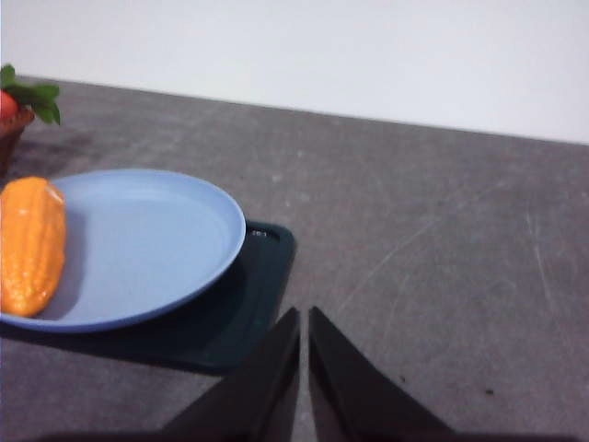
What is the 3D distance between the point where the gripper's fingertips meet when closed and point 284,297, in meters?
0.189

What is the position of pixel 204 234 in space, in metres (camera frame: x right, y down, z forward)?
(-0.084, 0.013, 0.357)

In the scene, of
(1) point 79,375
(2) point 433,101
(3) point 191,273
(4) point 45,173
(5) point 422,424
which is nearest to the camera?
(5) point 422,424

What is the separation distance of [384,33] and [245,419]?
26.02 inches

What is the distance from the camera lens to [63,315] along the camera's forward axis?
270 millimetres

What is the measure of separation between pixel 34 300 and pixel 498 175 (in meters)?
0.517

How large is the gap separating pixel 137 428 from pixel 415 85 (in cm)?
61.3

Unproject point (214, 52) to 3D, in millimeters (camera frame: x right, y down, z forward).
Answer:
(-144, -276, 689)

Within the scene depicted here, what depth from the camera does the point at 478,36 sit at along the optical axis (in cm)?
61.4

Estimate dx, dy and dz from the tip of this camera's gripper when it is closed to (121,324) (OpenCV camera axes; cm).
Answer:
(-10.6, 3.2, 12.1)

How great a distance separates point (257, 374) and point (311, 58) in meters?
0.654

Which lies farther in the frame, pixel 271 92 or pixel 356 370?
pixel 271 92

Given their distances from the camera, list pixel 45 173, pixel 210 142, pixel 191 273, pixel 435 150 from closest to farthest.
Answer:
pixel 191 273, pixel 45 173, pixel 210 142, pixel 435 150

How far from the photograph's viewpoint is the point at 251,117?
2.158 ft

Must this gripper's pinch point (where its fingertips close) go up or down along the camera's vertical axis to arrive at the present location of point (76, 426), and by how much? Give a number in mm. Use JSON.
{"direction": "down", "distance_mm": 77}

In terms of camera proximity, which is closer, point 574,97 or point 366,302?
point 366,302

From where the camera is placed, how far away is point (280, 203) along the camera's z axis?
431 mm

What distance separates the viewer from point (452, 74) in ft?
2.120

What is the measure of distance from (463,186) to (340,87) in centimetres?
28.8

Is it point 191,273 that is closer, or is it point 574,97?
point 191,273

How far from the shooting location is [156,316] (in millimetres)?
255

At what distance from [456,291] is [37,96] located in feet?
1.459

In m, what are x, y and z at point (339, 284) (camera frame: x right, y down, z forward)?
(0.029, 0.052, 0.327)

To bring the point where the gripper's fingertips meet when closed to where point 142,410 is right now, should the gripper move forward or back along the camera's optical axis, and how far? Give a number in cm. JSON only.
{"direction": "forward", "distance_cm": 10.1}

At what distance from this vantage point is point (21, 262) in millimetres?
258

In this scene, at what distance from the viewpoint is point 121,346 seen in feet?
0.836

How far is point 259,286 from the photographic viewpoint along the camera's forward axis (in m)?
0.313
